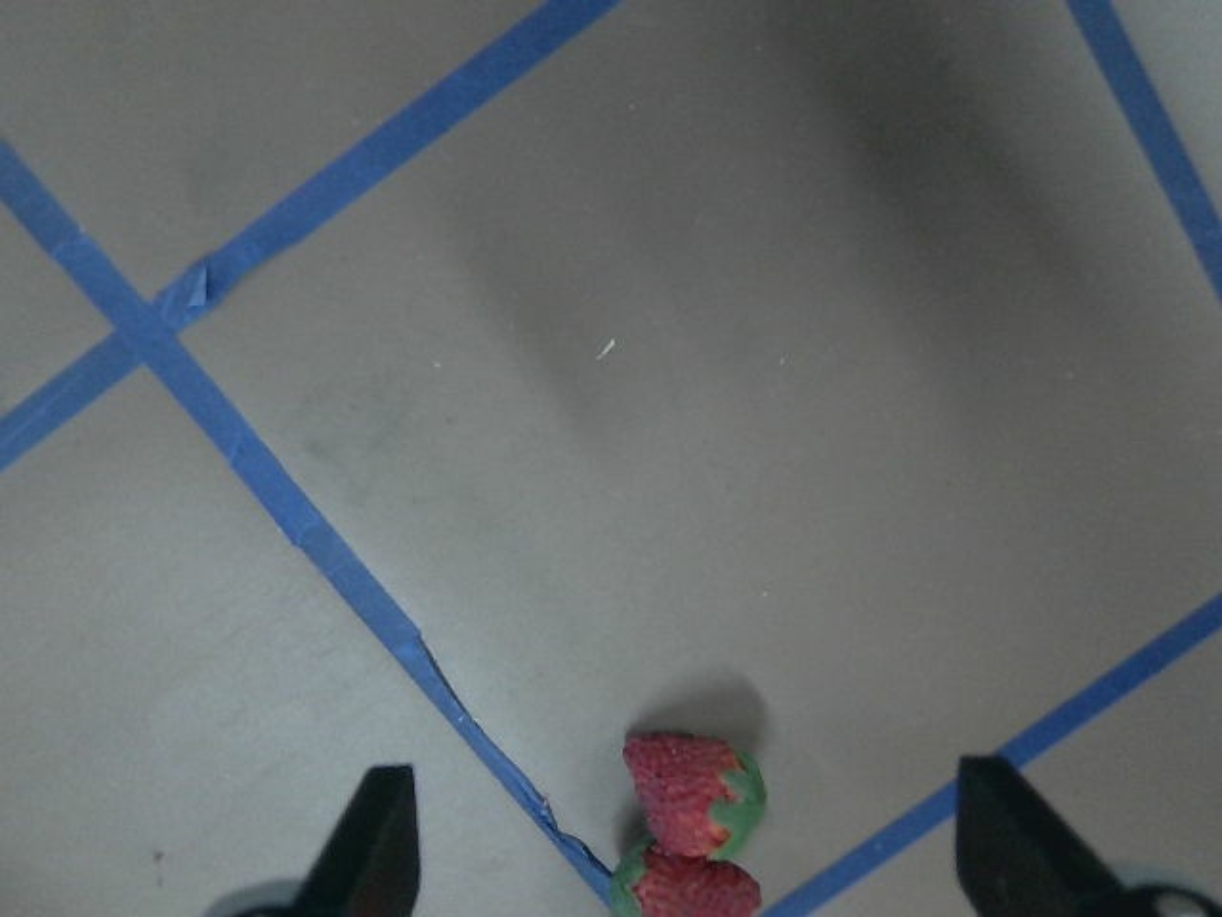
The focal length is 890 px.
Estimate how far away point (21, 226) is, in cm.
20.8
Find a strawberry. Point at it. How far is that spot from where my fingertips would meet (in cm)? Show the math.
Where the fingertips would meet: pixel (681, 781), depth ≈ 16.0 cm
Strawberry: pixel (701, 793), depth ≈ 22.8 cm
Ahead = object depth - fingertip depth = 22.8 - 16.0 = 6.8 cm
Right of the fingertips ≈ 1.0 cm
Down from the fingertips ≈ 2.8 cm
Straight-line distance = sqrt(ahead^2 + right^2 + down^2) = sqrt(6.8^2 + 1.0^2 + 2.8^2) = 7.4 cm
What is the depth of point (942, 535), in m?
0.244
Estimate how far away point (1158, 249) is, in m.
0.232
